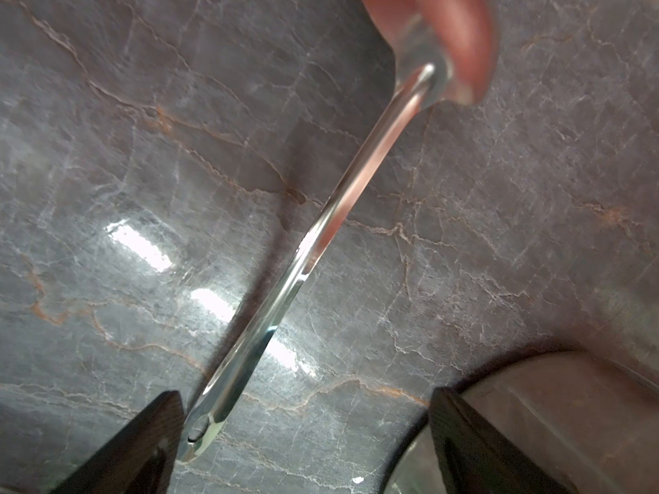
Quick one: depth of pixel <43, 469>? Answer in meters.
Maybe 0.140 meters.

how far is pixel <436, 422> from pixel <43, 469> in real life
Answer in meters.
Approximately 0.207 meters.

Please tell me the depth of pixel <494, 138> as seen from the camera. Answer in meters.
Depth: 0.156 meters.

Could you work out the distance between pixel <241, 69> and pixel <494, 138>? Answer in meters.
About 0.132 meters, straight-line.

